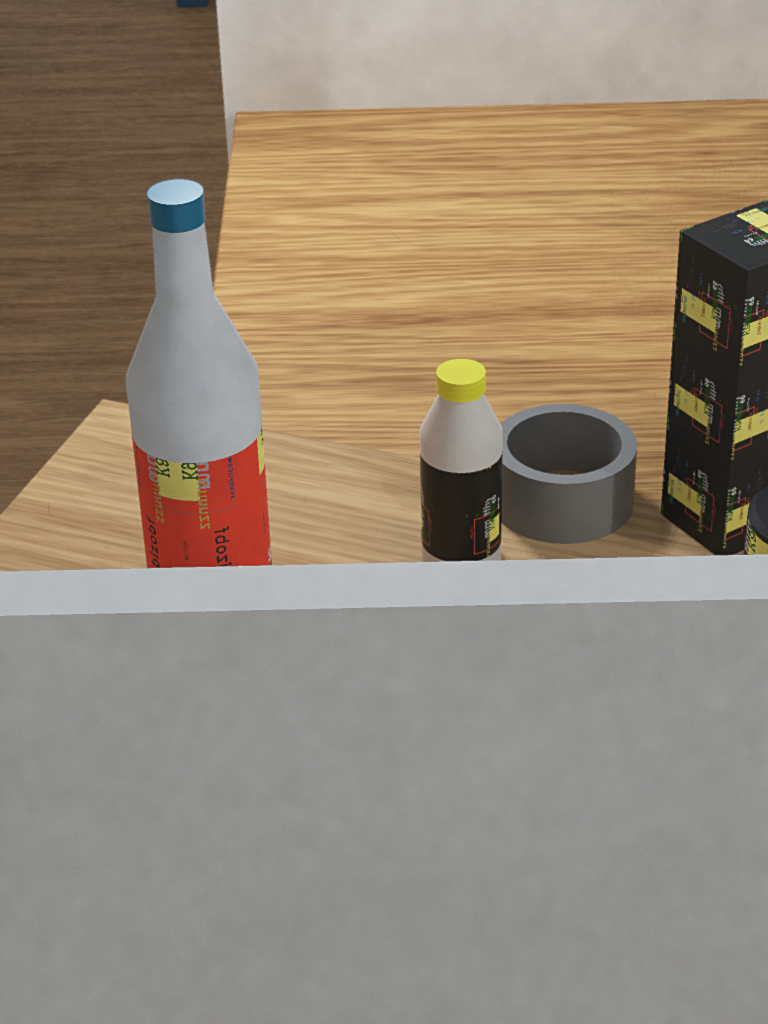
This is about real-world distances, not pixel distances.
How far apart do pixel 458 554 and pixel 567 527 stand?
0.270 feet

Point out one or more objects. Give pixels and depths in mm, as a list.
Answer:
- bottle [195, 406]: 1127 mm

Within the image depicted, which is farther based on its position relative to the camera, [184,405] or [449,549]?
[449,549]

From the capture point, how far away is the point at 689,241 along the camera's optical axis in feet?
4.019

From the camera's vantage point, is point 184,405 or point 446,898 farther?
point 184,405

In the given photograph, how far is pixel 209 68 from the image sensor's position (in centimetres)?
422.8

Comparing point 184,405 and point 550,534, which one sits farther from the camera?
point 550,534

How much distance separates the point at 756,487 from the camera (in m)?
1.292

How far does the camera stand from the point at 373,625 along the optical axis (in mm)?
552

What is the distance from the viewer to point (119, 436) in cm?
144.7

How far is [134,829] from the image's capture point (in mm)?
596

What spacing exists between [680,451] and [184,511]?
339 mm

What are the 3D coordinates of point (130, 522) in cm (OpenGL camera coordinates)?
(-17.0, -0.7, -136.1)

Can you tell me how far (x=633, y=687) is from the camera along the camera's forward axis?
56.5 cm

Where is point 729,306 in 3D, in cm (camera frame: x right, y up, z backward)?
(20.7, 12.3, -121.3)

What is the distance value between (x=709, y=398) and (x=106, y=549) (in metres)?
0.405

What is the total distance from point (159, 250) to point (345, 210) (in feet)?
2.112

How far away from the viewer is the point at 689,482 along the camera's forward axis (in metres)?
1.311
